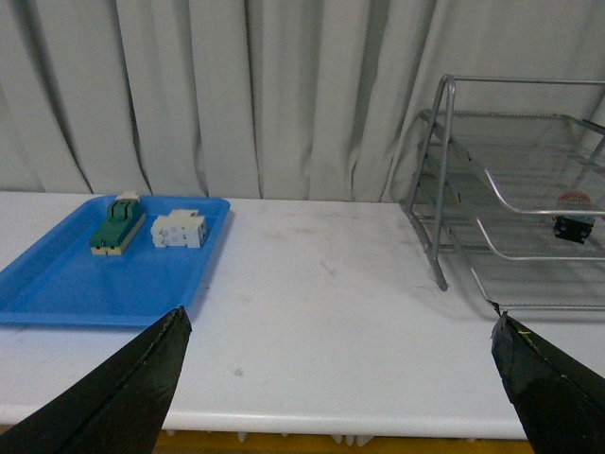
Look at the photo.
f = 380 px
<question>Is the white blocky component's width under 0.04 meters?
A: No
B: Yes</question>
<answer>A</answer>
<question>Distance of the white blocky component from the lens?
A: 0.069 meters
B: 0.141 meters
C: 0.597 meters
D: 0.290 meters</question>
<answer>C</answer>
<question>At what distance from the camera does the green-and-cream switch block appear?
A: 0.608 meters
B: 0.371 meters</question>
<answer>A</answer>
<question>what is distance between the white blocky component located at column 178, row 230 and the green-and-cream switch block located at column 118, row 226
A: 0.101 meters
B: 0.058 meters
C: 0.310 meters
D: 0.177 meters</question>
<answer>A</answer>
